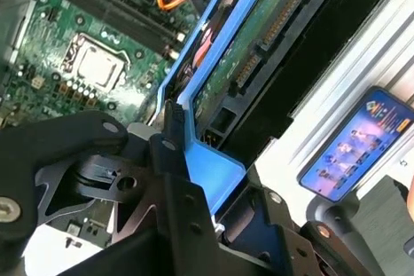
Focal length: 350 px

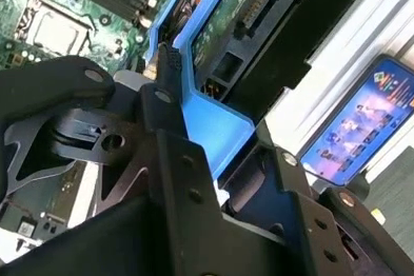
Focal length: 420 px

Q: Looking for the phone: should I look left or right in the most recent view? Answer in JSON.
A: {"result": "right"}
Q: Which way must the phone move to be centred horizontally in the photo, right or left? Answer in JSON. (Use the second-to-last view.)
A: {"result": "left"}
